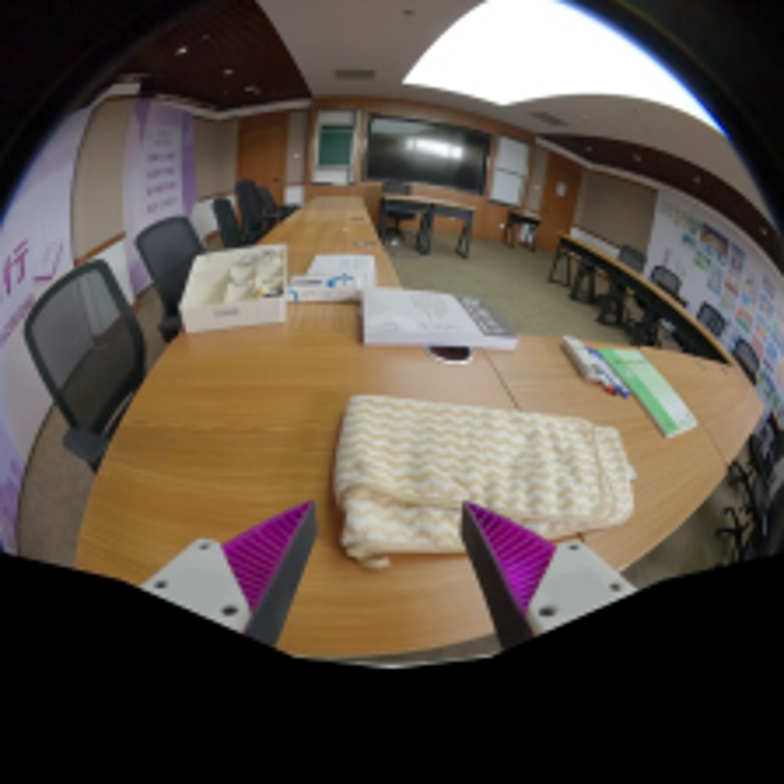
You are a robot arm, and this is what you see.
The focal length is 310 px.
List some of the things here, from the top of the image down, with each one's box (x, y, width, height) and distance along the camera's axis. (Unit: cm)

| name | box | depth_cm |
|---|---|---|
| black television screen | [364, 116, 126, 76] | 423.4 |
| black office chair | [234, 178, 42, 67] | 204.0 |
| black office chair | [382, 182, 34, 60] | 406.6 |
| black office chair | [214, 196, 38, 52] | 147.4 |
| black office chair | [136, 217, 70, 126] | 98.9 |
| white storage box | [178, 245, 109, 87] | 52.5 |
| black office chair | [598, 245, 50, 81] | 315.9 |
| black office chair | [570, 256, 28, 48] | 312.4 |
| white book | [360, 287, 158, 63] | 53.9 |
| folded striped towel | [336, 396, 298, 171] | 28.9 |

